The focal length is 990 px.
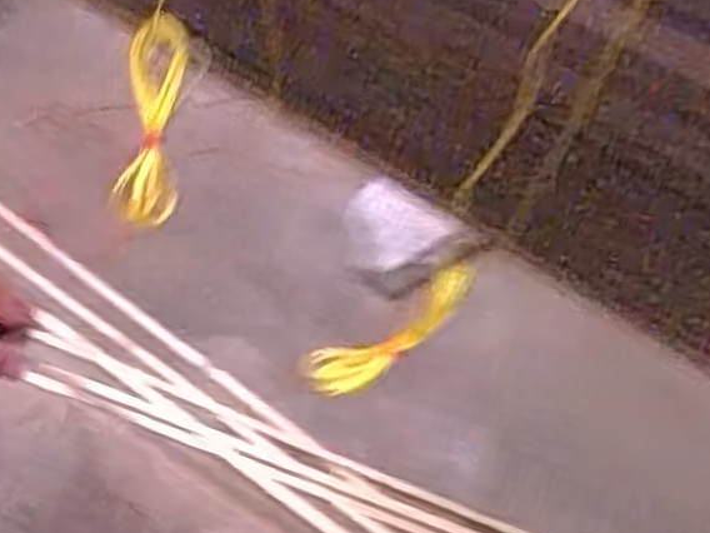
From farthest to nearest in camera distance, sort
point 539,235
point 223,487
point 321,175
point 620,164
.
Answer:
1. point 321,175
2. point 223,487
3. point 539,235
4. point 620,164

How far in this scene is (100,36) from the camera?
1.15m

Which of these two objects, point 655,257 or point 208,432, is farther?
point 208,432

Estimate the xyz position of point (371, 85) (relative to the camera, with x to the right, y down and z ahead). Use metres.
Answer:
(0.007, -0.091, 0.526)

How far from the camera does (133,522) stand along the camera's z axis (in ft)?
3.21

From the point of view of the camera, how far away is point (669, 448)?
107.7cm

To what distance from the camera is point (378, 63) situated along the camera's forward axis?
19.91 inches

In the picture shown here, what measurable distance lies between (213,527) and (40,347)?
26.4 cm

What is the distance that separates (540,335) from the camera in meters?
1.12

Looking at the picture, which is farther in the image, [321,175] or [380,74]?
[321,175]

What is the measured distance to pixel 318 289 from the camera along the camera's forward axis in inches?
44.71

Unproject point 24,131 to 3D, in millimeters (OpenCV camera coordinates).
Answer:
(-397, -165, 1165)

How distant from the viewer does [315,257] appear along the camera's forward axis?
3.758 ft

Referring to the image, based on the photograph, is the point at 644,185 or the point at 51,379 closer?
the point at 644,185

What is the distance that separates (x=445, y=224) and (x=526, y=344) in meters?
0.18

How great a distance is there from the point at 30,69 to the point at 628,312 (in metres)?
0.87

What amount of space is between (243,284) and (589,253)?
66.8cm

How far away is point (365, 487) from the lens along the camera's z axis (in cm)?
102.8

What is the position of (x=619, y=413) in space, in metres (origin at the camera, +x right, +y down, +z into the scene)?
(0.267, 0.154, 1.095)

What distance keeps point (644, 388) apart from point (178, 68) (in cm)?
77.4

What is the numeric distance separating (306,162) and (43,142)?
0.32 metres

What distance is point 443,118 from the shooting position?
515mm

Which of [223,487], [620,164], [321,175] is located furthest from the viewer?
[321,175]
